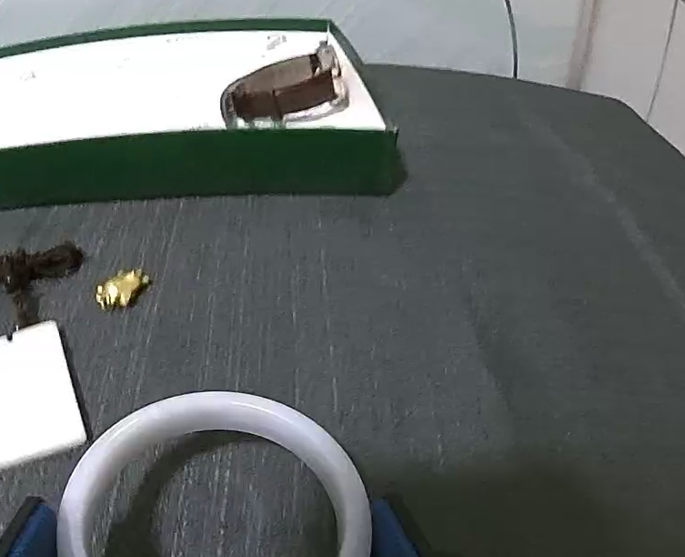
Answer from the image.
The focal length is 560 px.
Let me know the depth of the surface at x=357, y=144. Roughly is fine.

Roughly 10 inches from the viewpoint.

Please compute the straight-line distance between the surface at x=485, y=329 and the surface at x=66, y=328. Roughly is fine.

Around 6 inches.

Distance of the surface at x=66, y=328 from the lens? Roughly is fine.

The depth is 7 inches.

